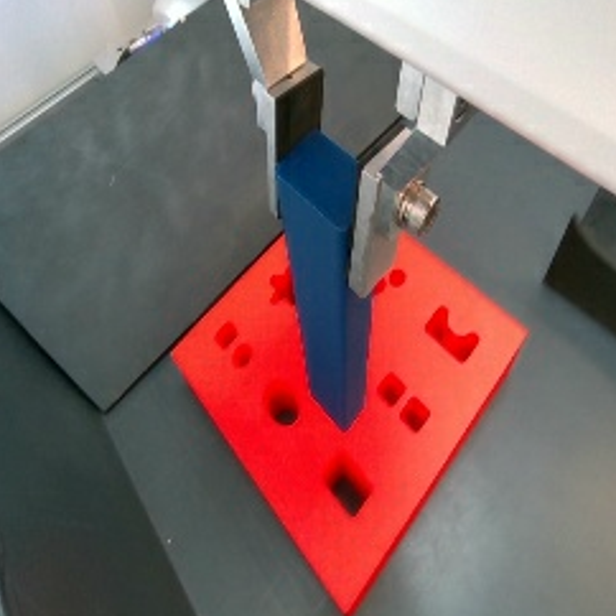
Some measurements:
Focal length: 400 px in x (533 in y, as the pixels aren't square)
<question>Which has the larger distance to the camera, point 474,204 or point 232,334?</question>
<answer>point 474,204</answer>
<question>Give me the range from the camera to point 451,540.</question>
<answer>approx. 32.4 centimeters</answer>
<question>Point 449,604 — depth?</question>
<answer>approx. 30.5 centimeters</answer>
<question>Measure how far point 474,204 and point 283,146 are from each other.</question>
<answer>approx. 40.3 centimeters</answer>
